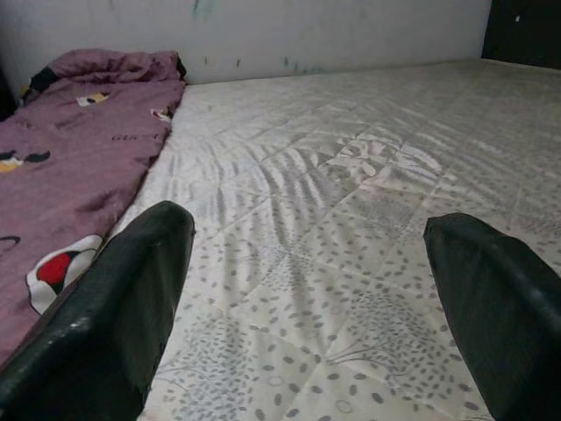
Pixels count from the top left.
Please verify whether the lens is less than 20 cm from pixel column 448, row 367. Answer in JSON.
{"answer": false}
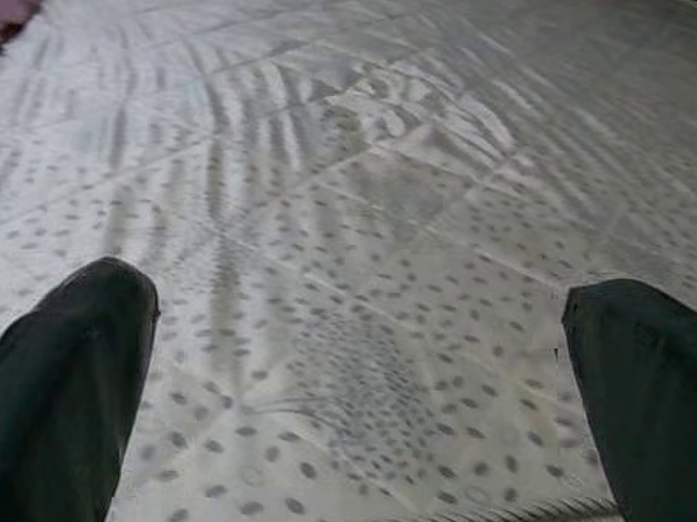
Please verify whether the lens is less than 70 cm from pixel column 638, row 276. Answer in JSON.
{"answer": true}
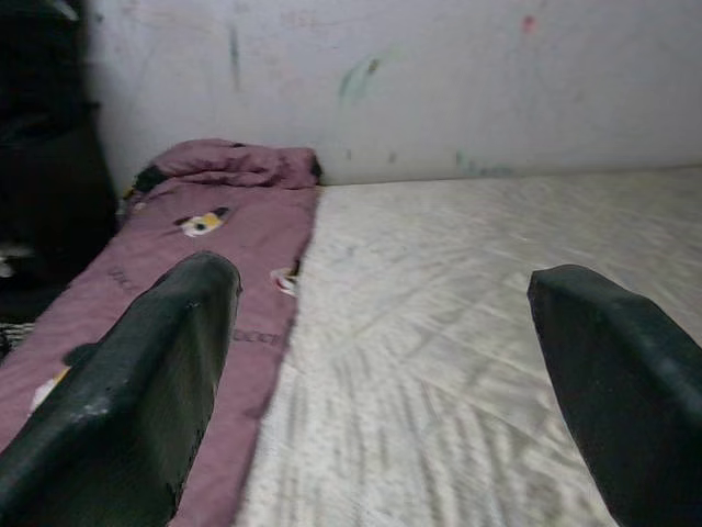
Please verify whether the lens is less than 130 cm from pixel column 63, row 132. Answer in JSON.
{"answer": true}
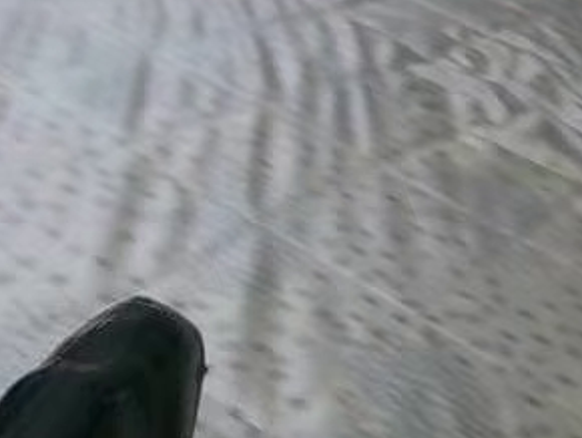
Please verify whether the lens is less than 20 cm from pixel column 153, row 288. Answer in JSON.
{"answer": false}
